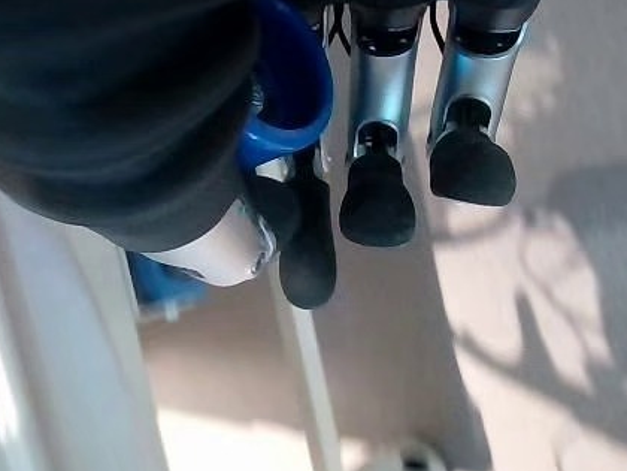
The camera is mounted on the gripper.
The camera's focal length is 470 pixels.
Measured from the camera, the spot at pixel (444,120) is 14.3 centimeters away.
Relative to the spot at pixel (108,165), the spot at pixel (506,462) is further back by 58.3 centimeters.
The distance of the spot at pixel (405,42) from the spot at pixel (615,440) is about 62.7 centimeters.
Along the camera's viewing axis, the spot at pixel (615,440) is 56.7 centimeters out.
The spot at pixel (384,367) appears at a camera distance of 72.4 centimeters.
The distance separating the spot at pixel (399,115) and the spot at pixel (108,165) is roughly 10.9 centimeters.
The straight-line distance between the spot at pixel (506,462) and the spot at pixel (384,367) is 20.9 centimeters.
The spot at pixel (405,42) has a depth from the camera of 13.8 centimeters.
